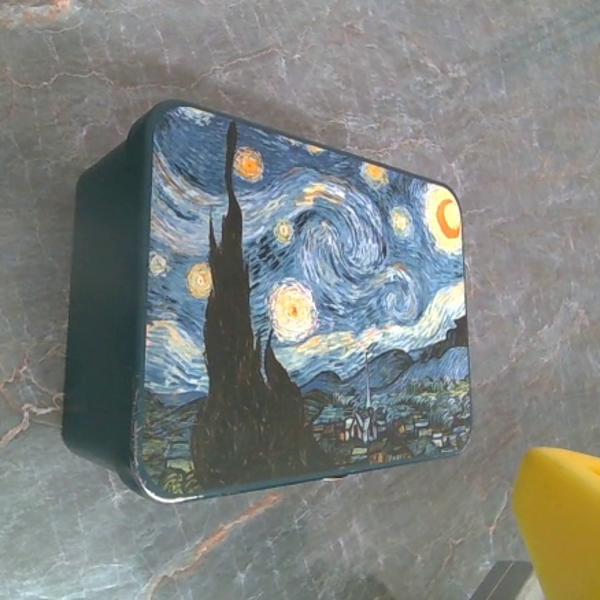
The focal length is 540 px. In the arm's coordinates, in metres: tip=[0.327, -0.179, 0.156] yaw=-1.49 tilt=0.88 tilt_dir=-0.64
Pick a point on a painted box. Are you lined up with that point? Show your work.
Painted box: pixel (267, 313)
Spot straight below the gripper: (17, 413)
Gap right in the image ≈ 0.063 m
Gap up in the image ≈ 0.036 m
Image right, in the arm's axes = (cos(yaw), sin(yaw)) = (cos(-1.49), sin(-1.49)) = (0.081, -0.997)
Image up, in the arm's axes = (-sin(yaw), cos(yaw)) = (0.997, 0.081)
Move = gap right × image right + gap up × image up = 0.063 × (0.081, -0.997) + 0.036 × (0.997, 0.081) = (0.041, -0.060) m
New position = tip + move = (0.327, -0.179) + (0.041, -0.060) = (0.368, -0.239) m
Length of the move = √(0.041² + (-0.060)²) = 0.073 m
Lined up (within 0.02 m)? 0.073 ≥ 0.02, so no
